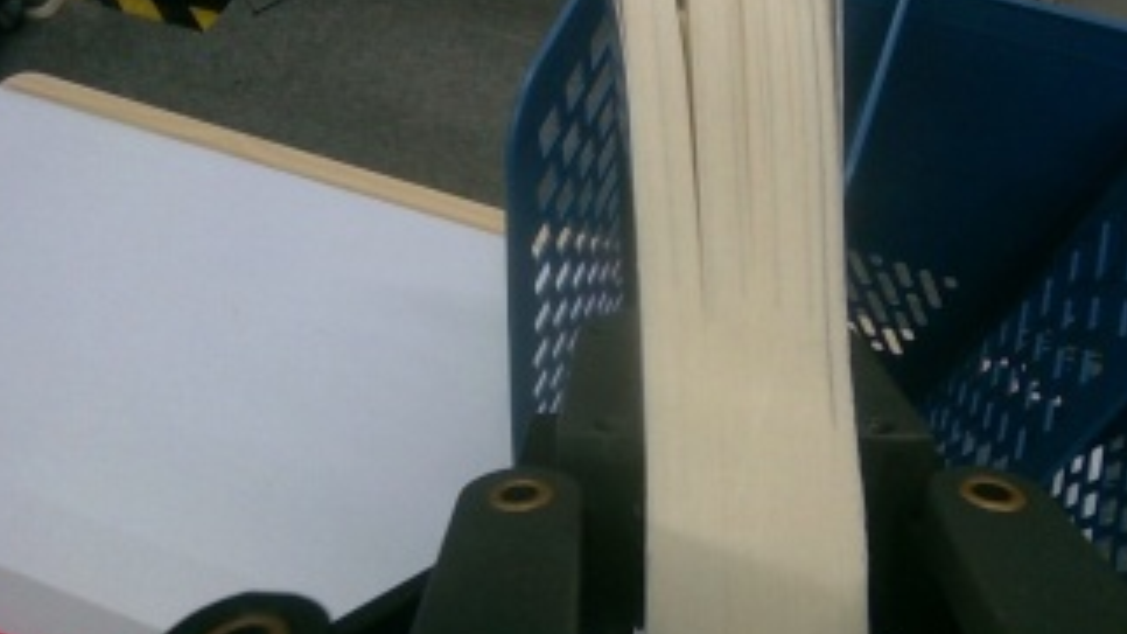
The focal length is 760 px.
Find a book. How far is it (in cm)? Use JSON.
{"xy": [747, 302], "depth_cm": 7.8}
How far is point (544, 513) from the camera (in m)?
0.071
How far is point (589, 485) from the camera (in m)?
0.079
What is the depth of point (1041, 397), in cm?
23.7
